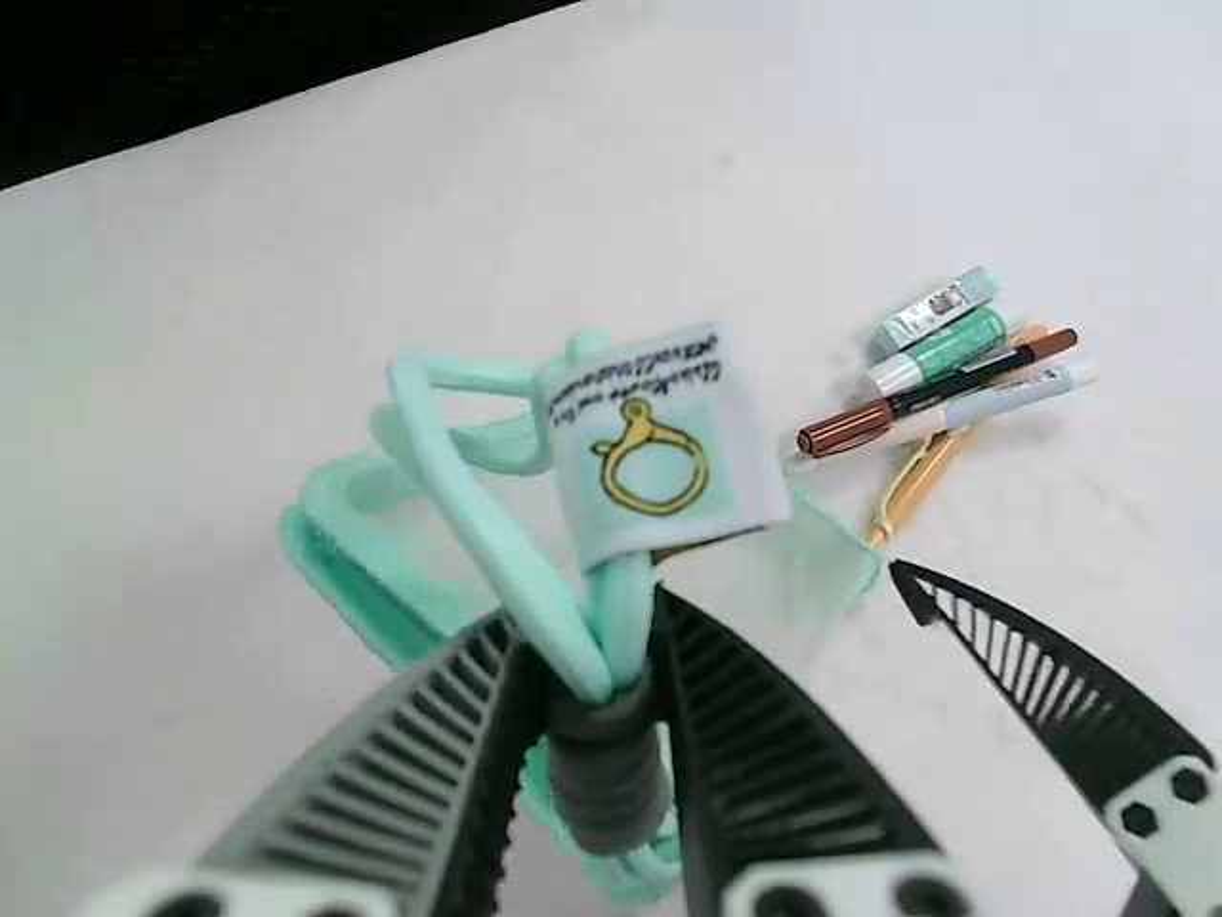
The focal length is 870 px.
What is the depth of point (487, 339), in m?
0.362
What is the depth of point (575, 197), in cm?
38.2
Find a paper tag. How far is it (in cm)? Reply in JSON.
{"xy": [663, 453], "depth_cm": 11.6}
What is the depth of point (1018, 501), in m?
0.358
